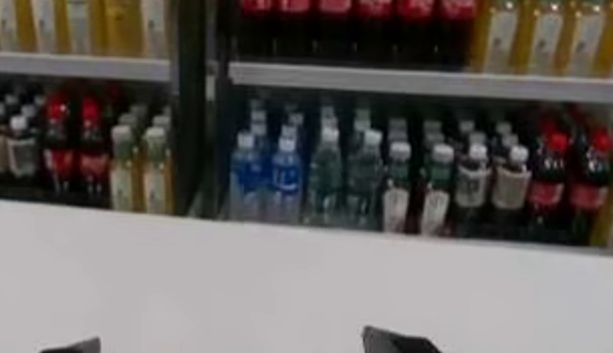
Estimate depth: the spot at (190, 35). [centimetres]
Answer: 115.0 centimetres
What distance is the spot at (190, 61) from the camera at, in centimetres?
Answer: 116.7 centimetres
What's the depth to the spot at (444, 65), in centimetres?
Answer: 127.4 centimetres
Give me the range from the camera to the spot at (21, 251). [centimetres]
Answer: 49.8 centimetres
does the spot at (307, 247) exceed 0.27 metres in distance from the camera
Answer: Yes
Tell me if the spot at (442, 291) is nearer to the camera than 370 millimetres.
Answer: No
